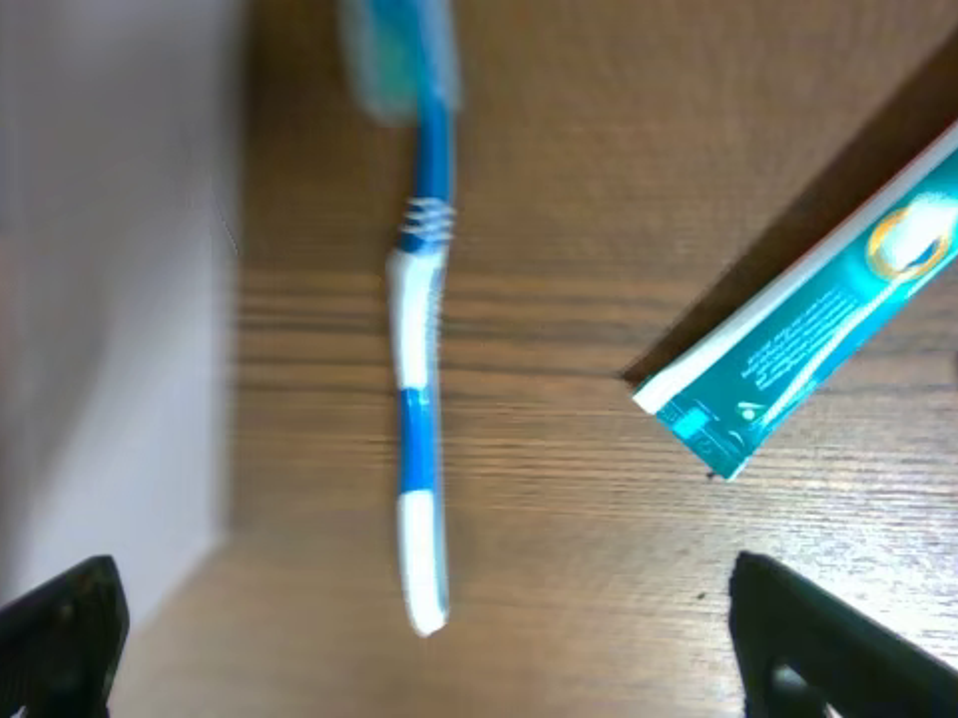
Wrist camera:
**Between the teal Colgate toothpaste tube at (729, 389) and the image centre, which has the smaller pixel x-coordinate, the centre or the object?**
The centre.

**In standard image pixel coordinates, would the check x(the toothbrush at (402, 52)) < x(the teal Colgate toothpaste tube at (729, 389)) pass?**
Yes.

